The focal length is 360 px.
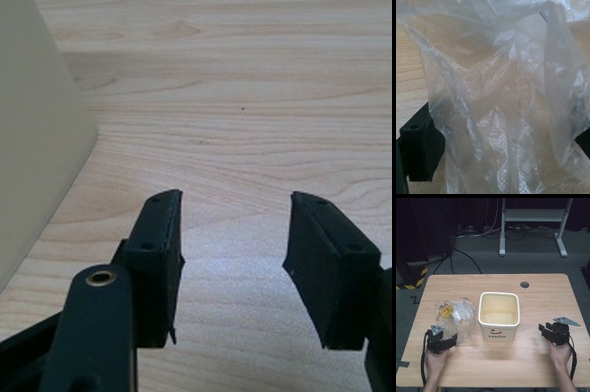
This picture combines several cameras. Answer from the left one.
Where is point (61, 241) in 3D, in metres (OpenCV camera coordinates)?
(-0.069, 0.023, 0.185)

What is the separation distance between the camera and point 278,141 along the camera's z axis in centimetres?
19.3

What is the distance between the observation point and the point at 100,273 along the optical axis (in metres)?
0.071

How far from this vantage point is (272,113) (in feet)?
0.679

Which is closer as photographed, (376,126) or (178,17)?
(376,126)

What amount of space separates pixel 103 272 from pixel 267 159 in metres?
0.134

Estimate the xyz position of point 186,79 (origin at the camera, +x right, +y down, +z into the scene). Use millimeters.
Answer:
(-6, -80, 243)

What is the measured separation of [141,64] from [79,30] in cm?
9.6

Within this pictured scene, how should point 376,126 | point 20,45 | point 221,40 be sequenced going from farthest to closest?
point 221,40, point 376,126, point 20,45

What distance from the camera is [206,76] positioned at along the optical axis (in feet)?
0.789

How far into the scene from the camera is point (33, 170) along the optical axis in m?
0.177

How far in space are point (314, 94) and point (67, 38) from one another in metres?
0.225

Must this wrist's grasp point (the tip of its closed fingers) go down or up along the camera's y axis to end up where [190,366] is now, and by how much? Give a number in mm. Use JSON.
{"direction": "down", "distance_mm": 59}

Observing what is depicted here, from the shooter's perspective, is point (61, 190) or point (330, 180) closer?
point (330, 180)

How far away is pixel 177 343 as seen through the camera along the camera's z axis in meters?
0.143

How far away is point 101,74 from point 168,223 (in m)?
0.217

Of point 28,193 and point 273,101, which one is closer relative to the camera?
point 28,193

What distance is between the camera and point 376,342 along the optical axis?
70 millimetres

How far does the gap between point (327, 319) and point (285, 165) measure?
11.7 centimetres

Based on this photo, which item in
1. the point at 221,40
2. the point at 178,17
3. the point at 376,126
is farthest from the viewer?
the point at 178,17

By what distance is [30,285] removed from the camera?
6.81 inches

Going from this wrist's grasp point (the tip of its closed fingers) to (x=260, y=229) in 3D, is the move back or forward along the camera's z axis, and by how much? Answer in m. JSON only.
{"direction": "forward", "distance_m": 0.052}

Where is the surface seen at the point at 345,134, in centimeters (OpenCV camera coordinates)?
(8.0, -3.3, 18.6)

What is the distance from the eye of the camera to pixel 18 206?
6.78 inches

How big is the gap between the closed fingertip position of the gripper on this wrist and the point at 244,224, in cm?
5.7

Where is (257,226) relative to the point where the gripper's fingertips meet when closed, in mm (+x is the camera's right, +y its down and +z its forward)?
(17, 8, 54)

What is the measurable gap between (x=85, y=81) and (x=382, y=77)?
7.99 inches
